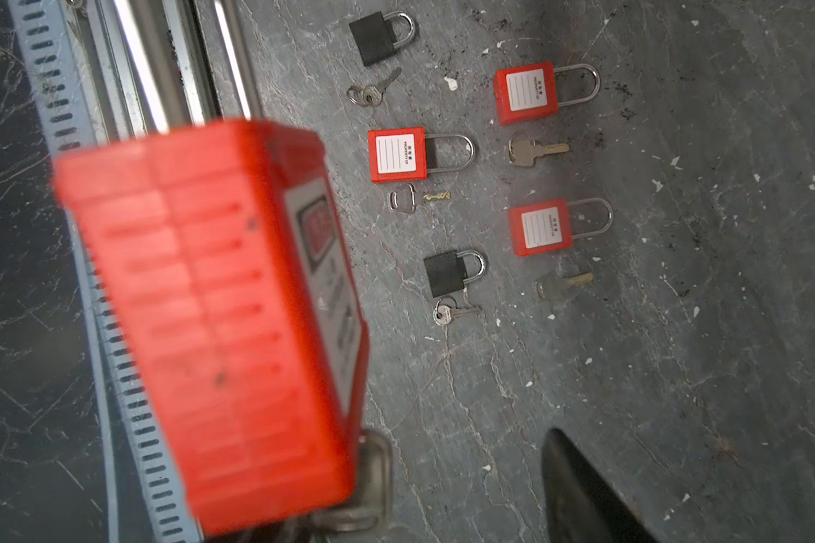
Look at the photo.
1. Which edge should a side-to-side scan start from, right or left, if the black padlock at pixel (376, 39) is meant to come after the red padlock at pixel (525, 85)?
right
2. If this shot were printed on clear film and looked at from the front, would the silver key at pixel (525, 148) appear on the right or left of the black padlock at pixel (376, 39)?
right
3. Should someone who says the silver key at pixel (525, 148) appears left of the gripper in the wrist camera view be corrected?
yes
